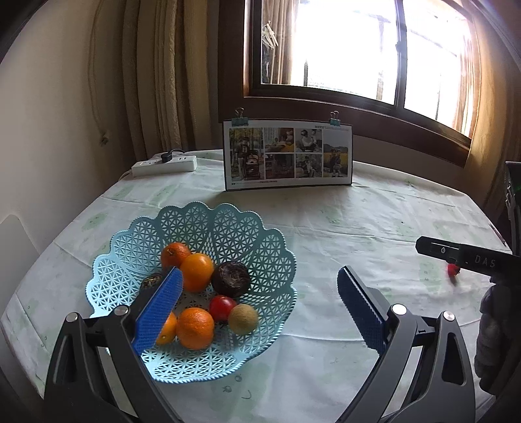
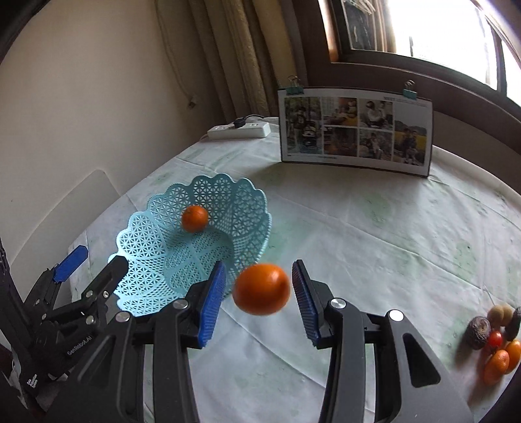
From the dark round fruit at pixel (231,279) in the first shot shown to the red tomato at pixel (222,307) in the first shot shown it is 3 cm.
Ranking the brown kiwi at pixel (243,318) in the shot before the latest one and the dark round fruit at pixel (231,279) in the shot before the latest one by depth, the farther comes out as the dark round fruit.
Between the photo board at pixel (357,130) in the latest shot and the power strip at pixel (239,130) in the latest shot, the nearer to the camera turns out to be the photo board.
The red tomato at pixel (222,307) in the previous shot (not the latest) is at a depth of 17 cm.
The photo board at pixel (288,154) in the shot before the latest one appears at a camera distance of 40 cm.
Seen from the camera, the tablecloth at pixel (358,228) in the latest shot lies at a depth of 23 cm.
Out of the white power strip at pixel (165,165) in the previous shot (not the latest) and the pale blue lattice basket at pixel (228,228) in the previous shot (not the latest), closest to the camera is the pale blue lattice basket.
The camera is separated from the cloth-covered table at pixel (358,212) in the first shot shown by 35 cm.
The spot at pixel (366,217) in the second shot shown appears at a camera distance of 24 cm.
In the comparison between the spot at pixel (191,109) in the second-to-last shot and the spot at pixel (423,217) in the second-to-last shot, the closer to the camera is the spot at pixel (423,217) in the second-to-last shot.
